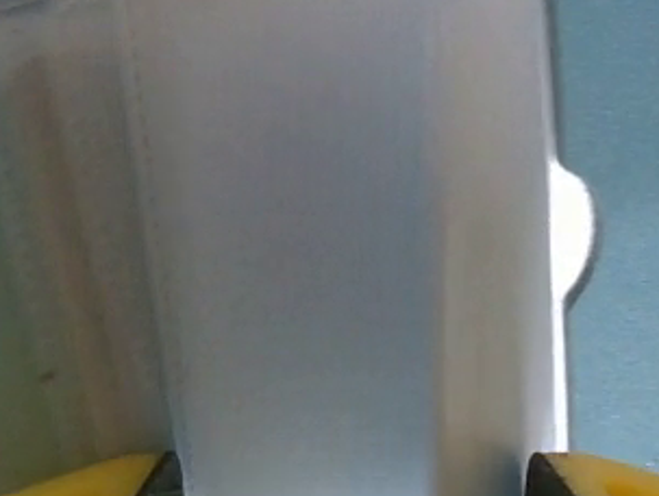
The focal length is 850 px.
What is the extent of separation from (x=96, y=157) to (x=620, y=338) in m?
0.09

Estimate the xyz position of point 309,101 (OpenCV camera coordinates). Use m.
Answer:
(-0.002, -0.015, 0.086)

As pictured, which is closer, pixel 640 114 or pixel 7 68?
pixel 7 68

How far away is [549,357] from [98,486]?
71 millimetres

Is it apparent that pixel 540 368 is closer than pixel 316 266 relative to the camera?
No

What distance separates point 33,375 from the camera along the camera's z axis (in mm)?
93

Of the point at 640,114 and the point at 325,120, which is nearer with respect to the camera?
the point at 325,120

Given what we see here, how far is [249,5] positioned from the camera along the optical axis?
0.267ft

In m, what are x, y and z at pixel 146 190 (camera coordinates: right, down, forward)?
(-0.019, -0.006, 0.087)

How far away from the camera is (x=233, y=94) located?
8.3cm

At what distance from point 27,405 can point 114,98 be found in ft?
0.12

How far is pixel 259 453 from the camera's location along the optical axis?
0.10 meters

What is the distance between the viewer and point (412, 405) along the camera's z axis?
0.10 m

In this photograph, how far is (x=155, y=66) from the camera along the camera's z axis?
82mm

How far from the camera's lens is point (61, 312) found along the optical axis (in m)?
0.09

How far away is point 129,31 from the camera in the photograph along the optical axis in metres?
0.08
